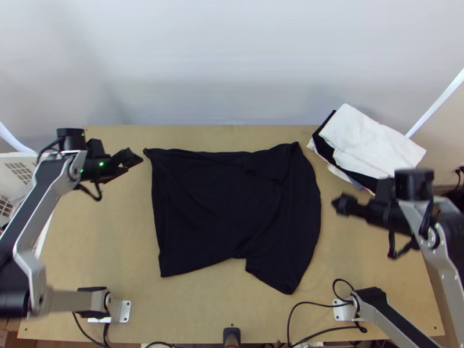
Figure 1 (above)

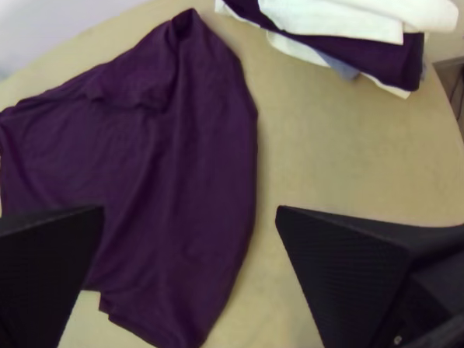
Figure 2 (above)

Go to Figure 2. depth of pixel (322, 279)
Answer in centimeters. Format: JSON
{"value_cm": 7.9}
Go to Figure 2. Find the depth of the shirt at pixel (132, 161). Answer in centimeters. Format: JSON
{"value_cm": 37.5}
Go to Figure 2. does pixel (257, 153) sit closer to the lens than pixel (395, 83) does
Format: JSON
{"value": false}
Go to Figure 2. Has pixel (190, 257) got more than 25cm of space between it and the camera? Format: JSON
{"value": true}
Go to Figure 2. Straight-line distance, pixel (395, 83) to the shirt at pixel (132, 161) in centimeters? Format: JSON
{"value_cm": 36.3}
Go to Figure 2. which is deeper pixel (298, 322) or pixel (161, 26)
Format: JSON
{"value": "pixel (161, 26)"}
